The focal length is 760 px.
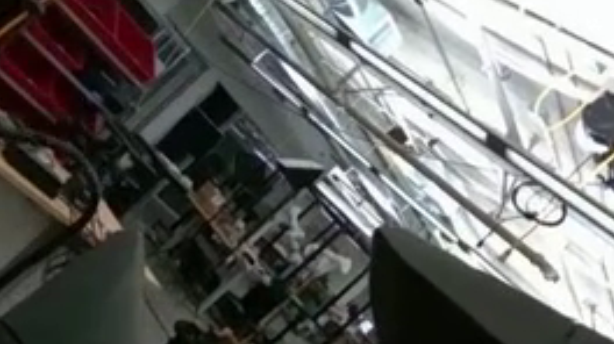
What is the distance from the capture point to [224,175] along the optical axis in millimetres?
5893

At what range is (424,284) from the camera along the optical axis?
0.090 m

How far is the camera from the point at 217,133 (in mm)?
5866

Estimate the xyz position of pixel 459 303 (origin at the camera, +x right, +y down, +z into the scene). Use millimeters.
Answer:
(15, 14, 83)

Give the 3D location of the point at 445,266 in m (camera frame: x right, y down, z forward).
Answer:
(0.016, 0.011, 0.093)

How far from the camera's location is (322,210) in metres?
6.079

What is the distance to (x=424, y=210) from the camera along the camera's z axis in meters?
6.112

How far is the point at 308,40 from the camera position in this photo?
19.736 ft

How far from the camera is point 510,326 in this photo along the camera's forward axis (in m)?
0.078

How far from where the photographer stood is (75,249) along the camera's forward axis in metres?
3.060

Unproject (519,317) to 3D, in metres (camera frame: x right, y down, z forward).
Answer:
(0.021, 0.014, 0.080)

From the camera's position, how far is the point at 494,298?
0.085m
